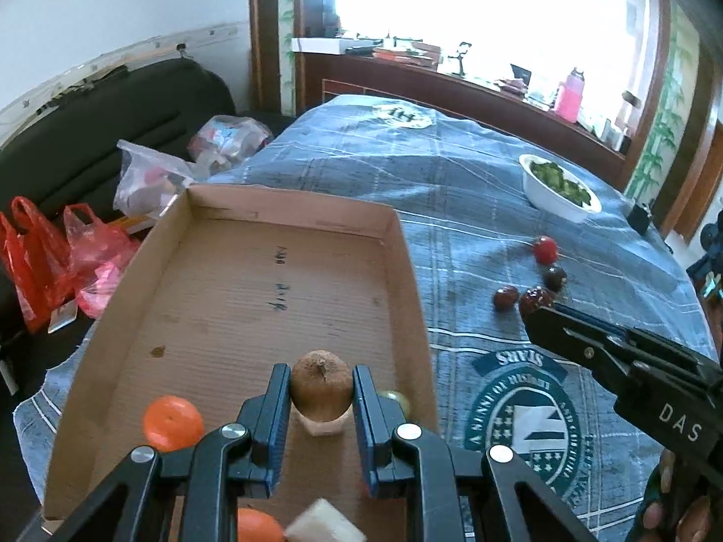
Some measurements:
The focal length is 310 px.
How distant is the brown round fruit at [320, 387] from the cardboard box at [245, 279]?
0.157 metres.
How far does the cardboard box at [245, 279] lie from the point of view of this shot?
0.242 metres.
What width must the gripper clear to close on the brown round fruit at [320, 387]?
0.023 metres.
